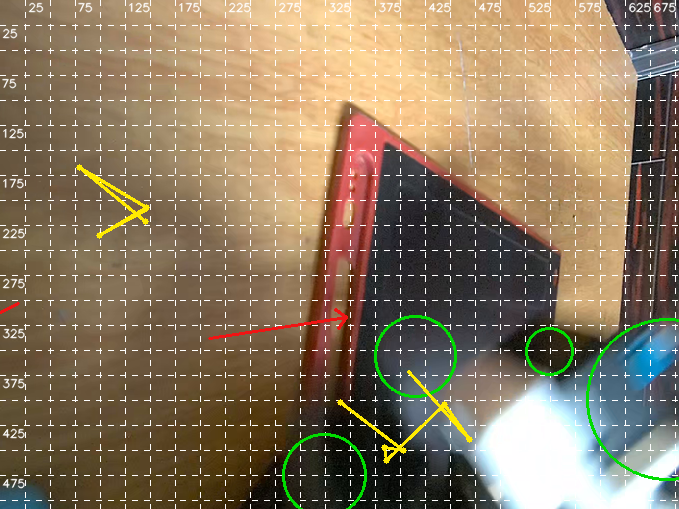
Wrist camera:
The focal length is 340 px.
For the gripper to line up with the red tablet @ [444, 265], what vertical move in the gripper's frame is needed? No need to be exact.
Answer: up 27 mm
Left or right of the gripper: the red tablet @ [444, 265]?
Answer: right
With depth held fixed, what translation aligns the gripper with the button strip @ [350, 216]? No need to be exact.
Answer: left 3 mm; up 55 mm
